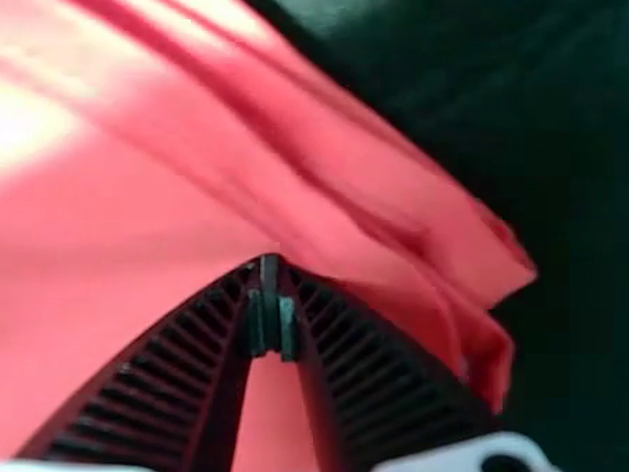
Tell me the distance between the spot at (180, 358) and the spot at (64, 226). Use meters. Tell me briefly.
I'd say 0.05 metres.
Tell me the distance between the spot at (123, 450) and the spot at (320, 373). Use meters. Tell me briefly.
I'd say 0.03 metres.
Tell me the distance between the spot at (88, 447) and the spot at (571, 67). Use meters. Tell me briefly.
I'd say 0.10 metres.
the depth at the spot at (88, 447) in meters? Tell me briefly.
Looks like 0.08 metres.
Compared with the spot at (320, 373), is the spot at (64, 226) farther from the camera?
yes
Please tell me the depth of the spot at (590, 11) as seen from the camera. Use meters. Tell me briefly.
It's roughly 0.11 metres from the lens.
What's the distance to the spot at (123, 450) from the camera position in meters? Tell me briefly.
About 0.08 metres.
